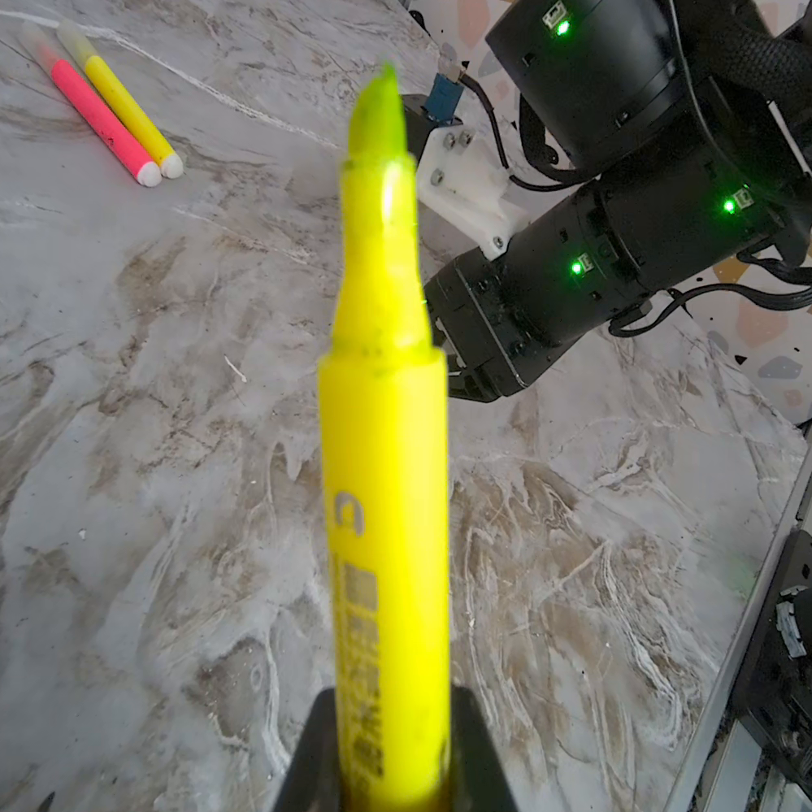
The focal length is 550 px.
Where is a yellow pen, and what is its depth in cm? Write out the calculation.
Position in the image: (383, 366)
Edges: (322, 472), (446, 470)
Size in pixels = sqrt((446 - 322)^2 + (472 - 470)^2) = 124 px
True size: about 1.3 cm
Depth = focal length * true size / size in pixels = 550 * 1.3 / 124 = 5.8 cm
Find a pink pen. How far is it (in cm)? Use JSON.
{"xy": [96, 112], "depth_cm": 34.3}
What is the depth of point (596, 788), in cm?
27.3
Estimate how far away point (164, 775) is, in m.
0.20
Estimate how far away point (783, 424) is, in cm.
56.4
